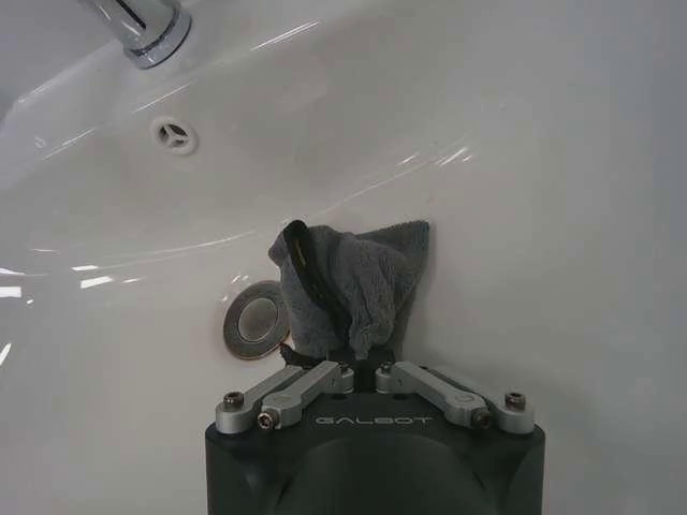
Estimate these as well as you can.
1. How far from the camera would you say the metal drain at pixel x=256, y=320 is (inches)? Digits only.
11.6
2. the camera and the dark grey towel at pixel x=360, y=274 less than 20 in apart? Reply YES or NO.
YES
3. Find out if pixel x=415, y=328 is farther than 4 in from the camera
Reply YES or NO.
YES
4. So how far is the metal drain at pixel x=256, y=320 from pixel x=361, y=68 (inches)? Digits only.
7.0
5. Which is at a greater distance from the camera, pixel x=62, y=418 or pixel x=319, y=98?
pixel x=62, y=418
